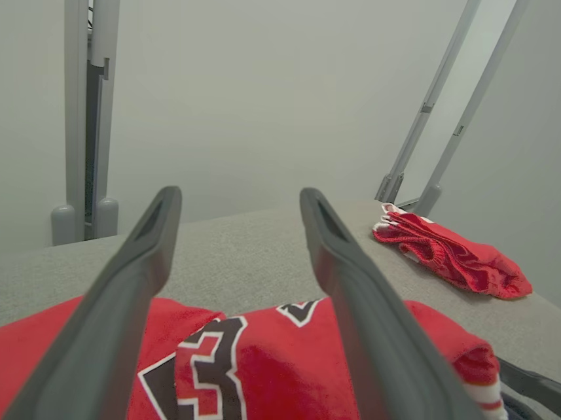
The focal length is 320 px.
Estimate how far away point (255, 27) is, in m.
0.626
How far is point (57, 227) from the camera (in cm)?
57.4
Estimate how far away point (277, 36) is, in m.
0.661
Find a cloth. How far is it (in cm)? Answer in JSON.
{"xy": [455, 256], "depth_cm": 39.6}
